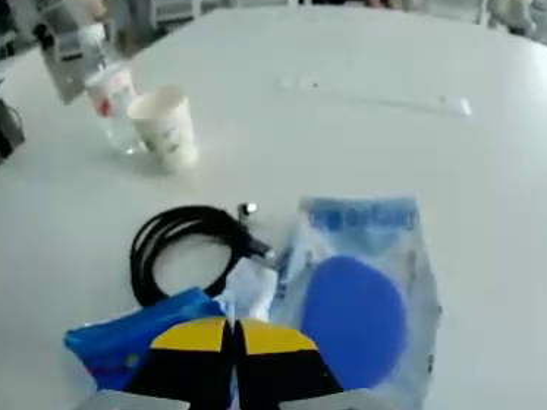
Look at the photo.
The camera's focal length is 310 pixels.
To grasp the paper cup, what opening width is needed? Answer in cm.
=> 5.4 cm
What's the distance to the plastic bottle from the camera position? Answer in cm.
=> 32.4 cm
